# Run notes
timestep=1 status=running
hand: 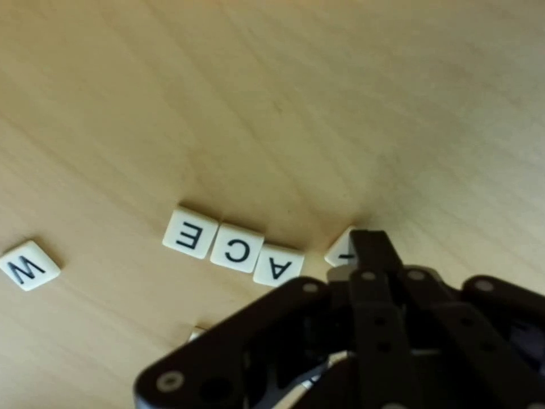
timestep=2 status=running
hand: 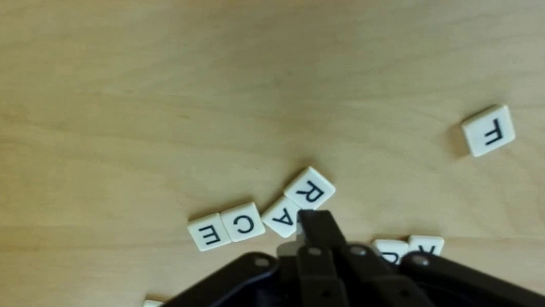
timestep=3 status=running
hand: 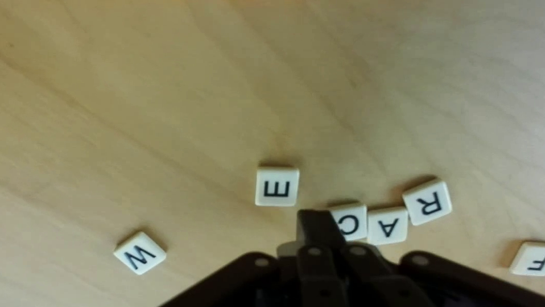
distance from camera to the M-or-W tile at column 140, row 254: 0.184 meters
